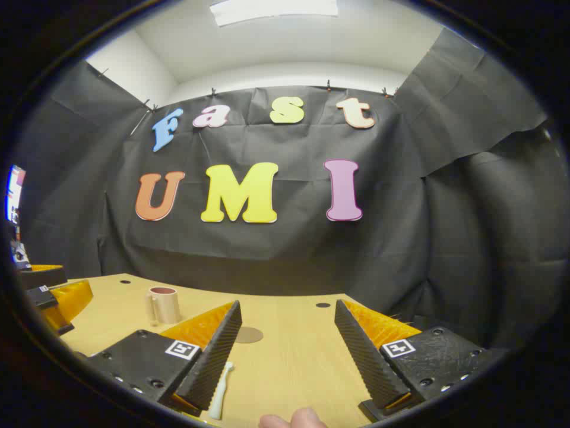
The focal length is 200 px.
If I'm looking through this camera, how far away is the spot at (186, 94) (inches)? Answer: ~47.6 inches
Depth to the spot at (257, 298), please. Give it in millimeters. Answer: ~715 millimeters
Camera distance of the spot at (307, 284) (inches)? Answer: ~30.4 inches
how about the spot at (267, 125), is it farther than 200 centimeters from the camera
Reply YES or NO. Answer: NO
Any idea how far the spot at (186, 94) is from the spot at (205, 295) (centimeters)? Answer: ~176.9 centimeters
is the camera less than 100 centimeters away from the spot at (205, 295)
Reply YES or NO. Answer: YES
